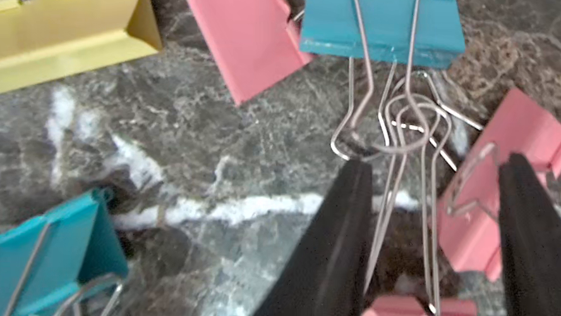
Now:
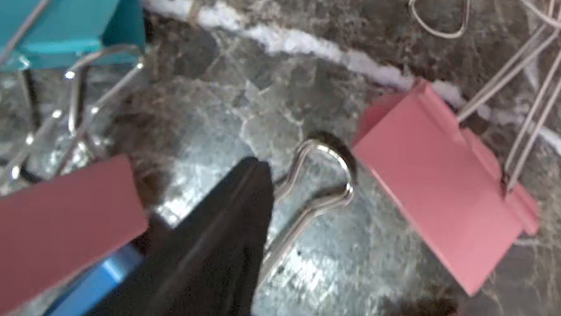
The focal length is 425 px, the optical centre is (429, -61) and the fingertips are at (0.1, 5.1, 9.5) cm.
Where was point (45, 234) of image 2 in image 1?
out of view
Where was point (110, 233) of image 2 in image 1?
out of view
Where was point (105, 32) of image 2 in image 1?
[81, 272]
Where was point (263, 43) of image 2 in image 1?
[226, 219]
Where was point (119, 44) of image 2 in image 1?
[93, 278]
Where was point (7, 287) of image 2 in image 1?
out of view
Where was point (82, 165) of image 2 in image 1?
out of view
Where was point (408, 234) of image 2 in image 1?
out of view
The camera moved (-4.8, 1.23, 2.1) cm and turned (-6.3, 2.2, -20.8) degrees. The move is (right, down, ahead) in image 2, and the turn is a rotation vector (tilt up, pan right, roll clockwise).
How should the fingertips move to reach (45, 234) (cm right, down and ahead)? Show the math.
In image 1: out of view, so can't triangulate
Estimated depth ≈ 9.2 cm
Right of the camera ≈ -8.4 cm
Down from the camera ≈ 6.0 cm
From the fingertips = (right, down, depth) − fingertips = (-8.4, 6.0, 9.2) − (0.1, 5.1, 9.5) = (-8.5, 0.9, -0.3) cm
Between the fingers? no
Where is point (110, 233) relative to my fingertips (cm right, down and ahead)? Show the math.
In image 1: out of view, so can't triangulate
Estimated depth ≈ 10.5 cm
Right of the camera ≈ -7.9 cm
Down from the camera ≈ 6.8 cm
From the fingertips = (right, down, depth) − fingertips = (-7.9, 6.8, 10.5) − (0.1, 5.1, 9.5) = (-8.0, 1.7, 1.0) cm
Between the fingers? no
